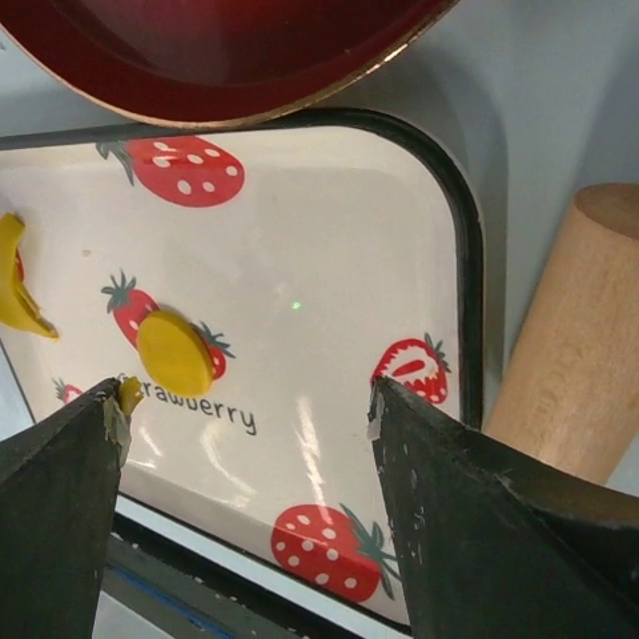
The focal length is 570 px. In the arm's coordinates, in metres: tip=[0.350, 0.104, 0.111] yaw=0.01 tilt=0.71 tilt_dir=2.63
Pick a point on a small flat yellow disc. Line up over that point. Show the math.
Small flat yellow disc: at (176, 350)
Spot straight below the gripper: (398, 263)
Gap right in the image ≈ -0.119 m
Gap up in the image ≈ -0.087 m
Image right, in the arm's axes = (cos(yaw), sin(yaw)) = (cos(0.01), sin(0.01)) = (1.000, 0.010)
Image up, in the arm's axes = (-sin(yaw), cos(yaw)) = (-0.010, 1.000)
Move = gap right × image right + gap up × image up = -0.119 × (1.000, 0.010) + (-0.087) × (-0.010, 1.000) = (-0.118, -0.088) m
New position = tip + move = (0.350, 0.104) + (-0.118, -0.088) = (0.232, 0.016) m
Distance to move = √((-0.118)² + (-0.088)²) = 0.147 m
Lined up before moving (within 0.02 m)? 0.147 ≥ 0.02, so no
